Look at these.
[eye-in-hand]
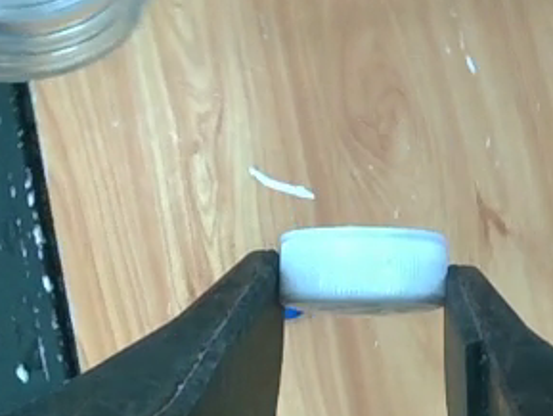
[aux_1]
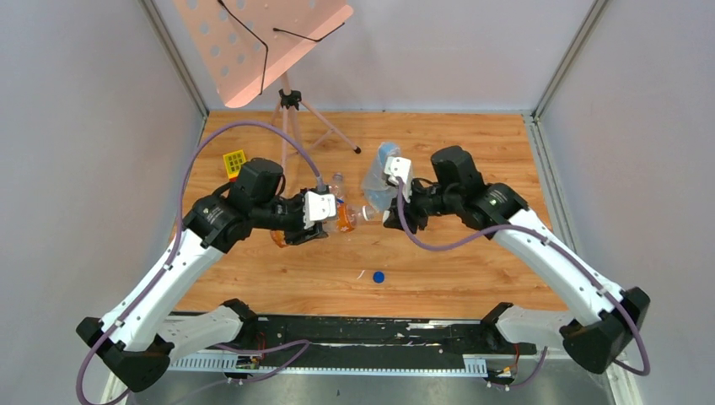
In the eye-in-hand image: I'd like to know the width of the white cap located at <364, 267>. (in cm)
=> 1.4 cm.
